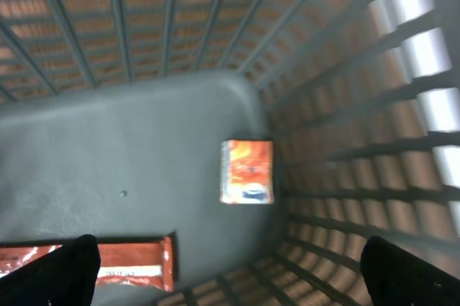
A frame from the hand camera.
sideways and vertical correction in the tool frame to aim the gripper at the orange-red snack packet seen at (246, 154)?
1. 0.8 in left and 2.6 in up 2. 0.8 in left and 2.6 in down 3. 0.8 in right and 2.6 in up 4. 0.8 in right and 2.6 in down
4
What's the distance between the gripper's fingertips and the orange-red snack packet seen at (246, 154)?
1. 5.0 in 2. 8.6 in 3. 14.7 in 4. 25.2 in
2
